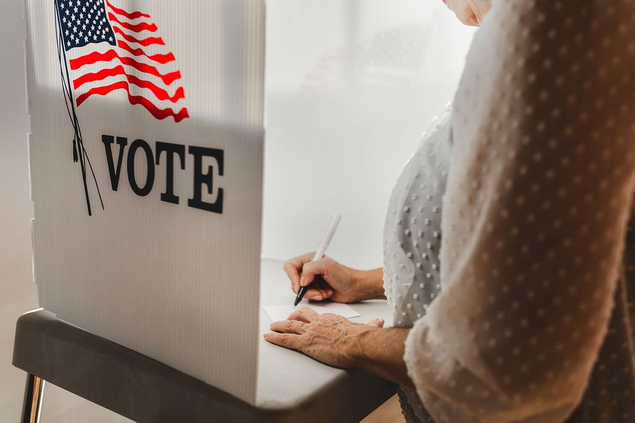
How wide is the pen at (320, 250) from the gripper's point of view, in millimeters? 11 mm
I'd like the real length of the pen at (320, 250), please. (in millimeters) 139 mm
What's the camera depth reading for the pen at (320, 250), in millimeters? 1127 mm
